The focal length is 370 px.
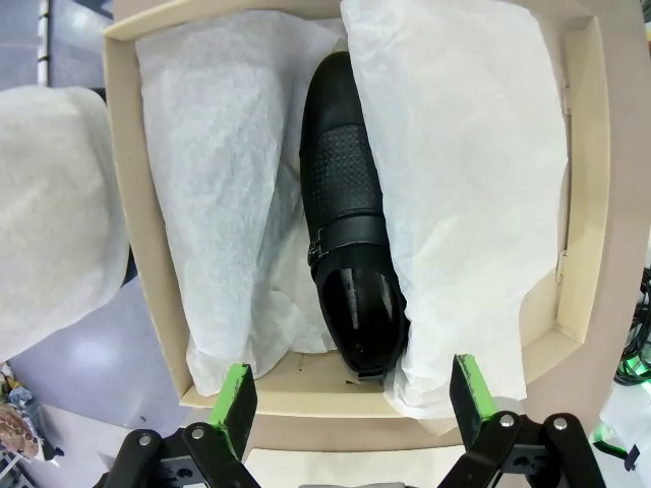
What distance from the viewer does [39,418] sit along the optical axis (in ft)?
7.069

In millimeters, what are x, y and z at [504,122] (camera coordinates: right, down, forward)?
(129, -94, 232)

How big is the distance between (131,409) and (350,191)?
7.592 feet

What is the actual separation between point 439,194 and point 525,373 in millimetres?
214

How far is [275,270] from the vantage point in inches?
14.83

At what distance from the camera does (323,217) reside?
282 millimetres

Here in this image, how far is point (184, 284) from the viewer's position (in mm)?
300

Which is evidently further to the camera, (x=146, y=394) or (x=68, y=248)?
(x=146, y=394)

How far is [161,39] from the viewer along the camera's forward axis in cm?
24.1

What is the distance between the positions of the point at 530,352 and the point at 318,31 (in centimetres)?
37.1

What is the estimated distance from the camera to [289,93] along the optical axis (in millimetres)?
277

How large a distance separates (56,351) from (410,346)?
2.520 m

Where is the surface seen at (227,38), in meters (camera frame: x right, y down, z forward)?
(-0.074, -0.163, 0.239)

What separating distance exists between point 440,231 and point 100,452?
10.363 ft

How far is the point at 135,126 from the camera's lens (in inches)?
10.43

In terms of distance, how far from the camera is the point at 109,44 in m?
0.213

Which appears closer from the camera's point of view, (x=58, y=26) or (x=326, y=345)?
(x=326, y=345)

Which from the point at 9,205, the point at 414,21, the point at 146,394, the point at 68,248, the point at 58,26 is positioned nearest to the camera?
the point at 414,21

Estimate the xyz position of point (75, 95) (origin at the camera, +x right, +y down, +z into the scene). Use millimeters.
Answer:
(-335, -213, 382)

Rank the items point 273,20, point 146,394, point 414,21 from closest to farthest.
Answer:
point 414,21
point 273,20
point 146,394

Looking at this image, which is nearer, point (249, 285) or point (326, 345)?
point (249, 285)

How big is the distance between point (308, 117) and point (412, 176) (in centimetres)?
12.5

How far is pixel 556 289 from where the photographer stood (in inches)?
13.58
